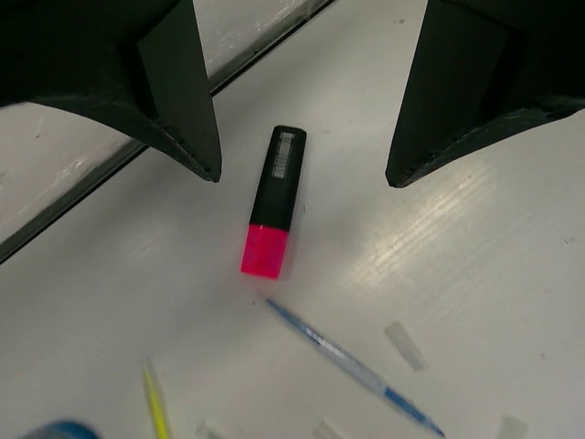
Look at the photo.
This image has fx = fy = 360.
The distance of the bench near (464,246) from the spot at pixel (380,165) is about 7.8 centimetres.
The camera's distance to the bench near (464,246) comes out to 24.0 centimetres.
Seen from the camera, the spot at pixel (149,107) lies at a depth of 7.5 centimetres.
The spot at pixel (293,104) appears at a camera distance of 26.3 centimetres.
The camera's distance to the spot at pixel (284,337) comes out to 23.8 centimetres.
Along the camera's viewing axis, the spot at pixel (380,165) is 25.2 centimetres out.
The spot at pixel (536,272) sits 23.5 centimetres from the camera.
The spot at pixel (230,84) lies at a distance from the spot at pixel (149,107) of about 20.9 centimetres.
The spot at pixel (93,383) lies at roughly 24.1 centimetres from the camera.
